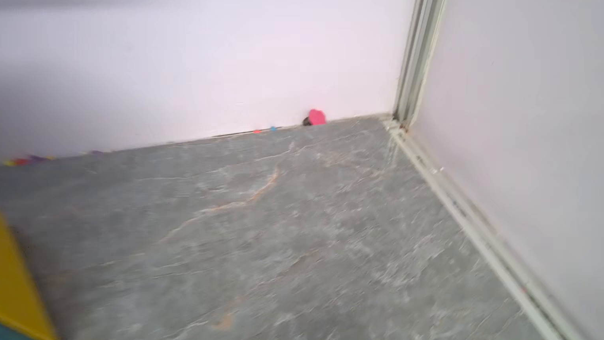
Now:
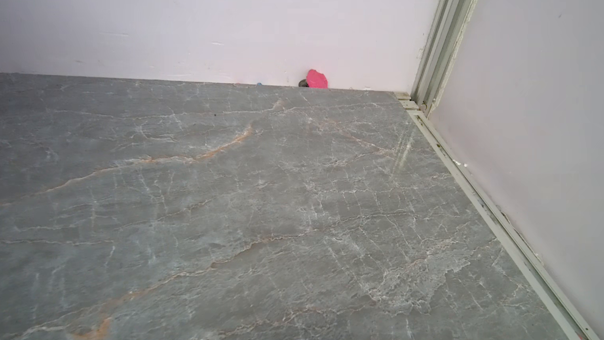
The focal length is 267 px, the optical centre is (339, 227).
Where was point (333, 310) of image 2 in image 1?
[359, 292]
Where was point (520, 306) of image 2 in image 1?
[478, 273]
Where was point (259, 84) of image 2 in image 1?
[273, 128]
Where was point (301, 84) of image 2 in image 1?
[305, 122]
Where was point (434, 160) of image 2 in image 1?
[415, 174]
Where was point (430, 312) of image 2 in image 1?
[419, 285]
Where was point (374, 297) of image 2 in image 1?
[383, 280]
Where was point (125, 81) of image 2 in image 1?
[175, 145]
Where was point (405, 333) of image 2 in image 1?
[405, 299]
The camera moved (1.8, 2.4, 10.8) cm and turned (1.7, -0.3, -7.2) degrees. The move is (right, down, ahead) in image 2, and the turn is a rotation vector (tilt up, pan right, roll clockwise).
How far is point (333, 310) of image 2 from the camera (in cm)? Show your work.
In image 1: (359, 292)
Lens distortion: small
Corrected for the turn = (359, 292) rotated by (-1.7, 0.3, 7.2) degrees = (352, 303)
Disparity in x = 352 − 333 = 19 px
Pixels from centre = 352 − 339 = 13 px
Depth = (focal length × move right − pixels from centre × move ahead) / disparity = (267 × 1.8 − 13 × 10.8) / 19 = (480.6 − 140.4) / 19 = 340.2 / 19 = 17.9 cm
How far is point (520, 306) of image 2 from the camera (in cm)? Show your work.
In image 1: (478, 273)
Lens distortion: small
Corrected for the turn = (478, 273) rotated by (-1.7, 0.3, 7.2) degrees = (473, 299)
Disparity in x = 473 − 520 = -47 px
Pixels from centre = 473 − 339 = 134 px
Depth = (focal length × move right − pixels from centre × move ahead) / disparity = (267 × 1.8 − 134 × 10.8) / (-47) = (480.6 − 1447.2) / (-47) = -966.6 / (-47) = 20.6 cm
